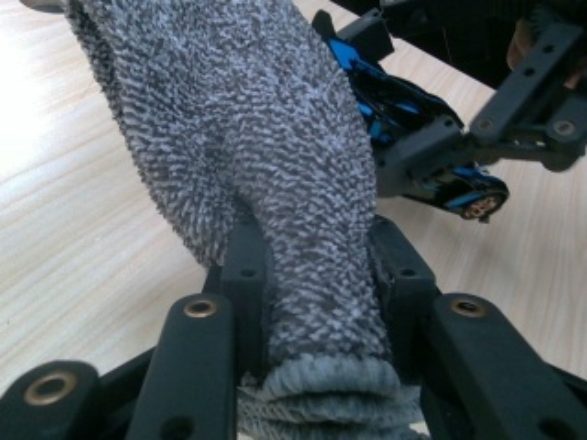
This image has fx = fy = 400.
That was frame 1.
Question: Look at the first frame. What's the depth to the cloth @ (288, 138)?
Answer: approximately 9.9 centimetres

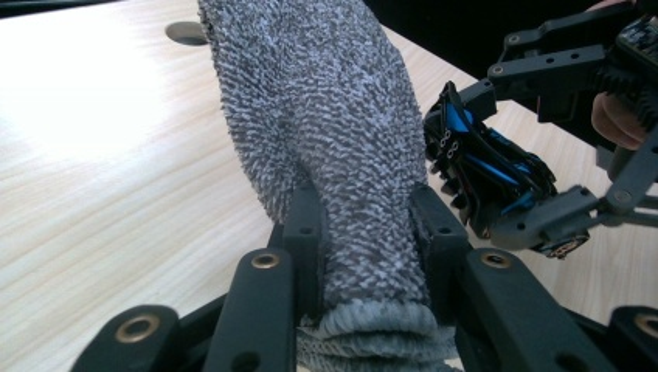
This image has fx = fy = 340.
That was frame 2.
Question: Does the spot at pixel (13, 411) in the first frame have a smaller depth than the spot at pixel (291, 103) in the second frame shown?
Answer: yes

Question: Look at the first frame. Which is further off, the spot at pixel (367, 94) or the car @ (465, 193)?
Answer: the car @ (465, 193)

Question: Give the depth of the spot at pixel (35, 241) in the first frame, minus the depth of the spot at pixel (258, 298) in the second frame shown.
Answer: 12.5 centimetres

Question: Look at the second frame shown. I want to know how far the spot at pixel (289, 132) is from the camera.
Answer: approximately 10.5 centimetres

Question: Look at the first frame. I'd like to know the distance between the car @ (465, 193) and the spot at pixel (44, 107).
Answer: approximately 24.8 centimetres

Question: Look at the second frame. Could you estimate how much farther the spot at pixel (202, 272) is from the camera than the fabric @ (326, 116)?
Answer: approximately 9.8 centimetres

